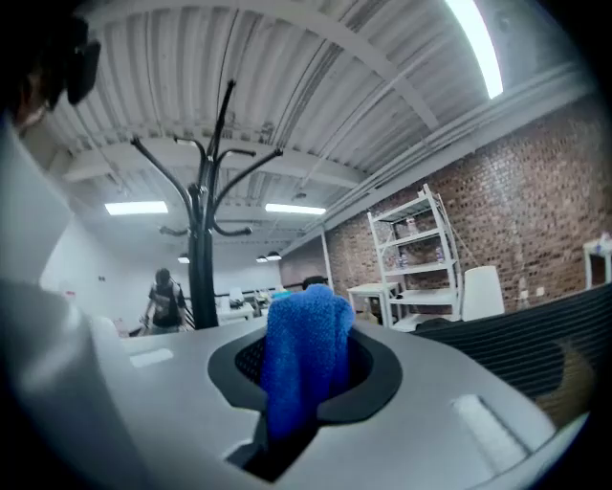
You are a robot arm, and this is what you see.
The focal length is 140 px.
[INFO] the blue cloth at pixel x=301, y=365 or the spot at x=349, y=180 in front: blue cloth at pixel x=301, y=365
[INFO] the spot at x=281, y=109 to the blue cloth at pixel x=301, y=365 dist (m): 2.11
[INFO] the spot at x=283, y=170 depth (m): 2.00
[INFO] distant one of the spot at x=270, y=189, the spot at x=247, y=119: spot at x=270, y=189
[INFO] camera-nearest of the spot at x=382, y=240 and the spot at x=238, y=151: spot at x=238, y=151
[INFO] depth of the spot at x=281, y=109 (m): 1.35
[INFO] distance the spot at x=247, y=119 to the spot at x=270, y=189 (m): 1.71
